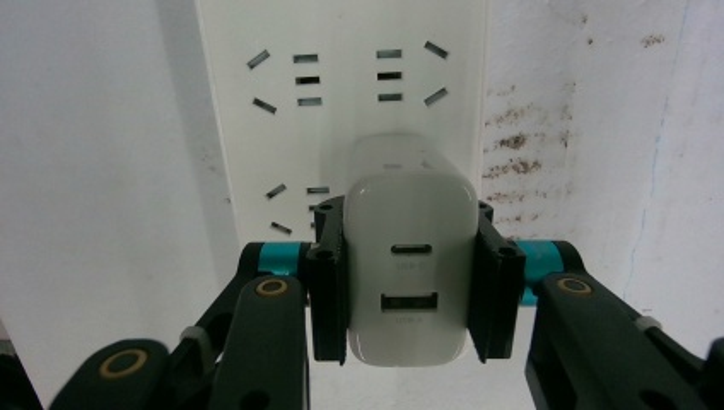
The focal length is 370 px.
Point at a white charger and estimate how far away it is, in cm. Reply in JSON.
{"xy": [410, 200], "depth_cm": 8.1}
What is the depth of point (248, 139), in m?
0.12
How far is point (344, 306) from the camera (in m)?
0.09
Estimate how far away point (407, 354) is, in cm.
9.2
